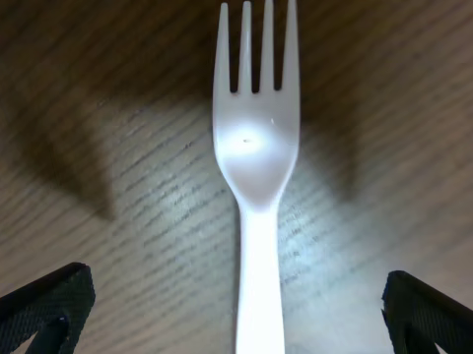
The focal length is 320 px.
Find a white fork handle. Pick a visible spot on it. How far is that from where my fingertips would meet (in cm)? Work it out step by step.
Where the fingertips would meet: pixel (234, 292), depth ≈ 9.5 cm
White fork handle: pixel (259, 319), depth ≈ 12.9 cm
Ahead = object depth - fingertip depth = 12.9 - 9.5 = 3.4 cm
Right of the fingertips ≈ 1.0 cm
Down from the fingertips ≈ 2.3 cm
Total distance = √(ahead² + right² + down²) = √(3.4² + 1.0² + 2.3²) = 4.2 cm
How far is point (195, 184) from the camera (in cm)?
10.6
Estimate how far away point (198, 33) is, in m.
0.086
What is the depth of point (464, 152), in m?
0.105
